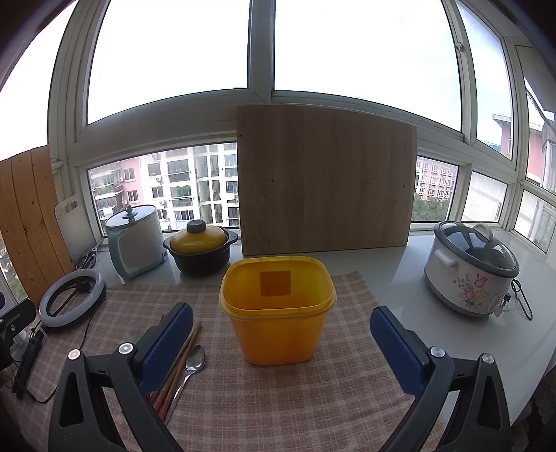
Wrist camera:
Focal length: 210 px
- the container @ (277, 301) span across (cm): 12
